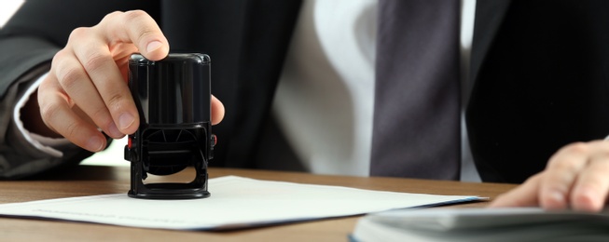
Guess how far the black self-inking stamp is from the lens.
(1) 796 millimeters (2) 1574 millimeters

(1)

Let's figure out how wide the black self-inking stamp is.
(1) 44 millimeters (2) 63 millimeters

(1)

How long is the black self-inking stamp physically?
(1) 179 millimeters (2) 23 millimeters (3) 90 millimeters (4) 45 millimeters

(3)

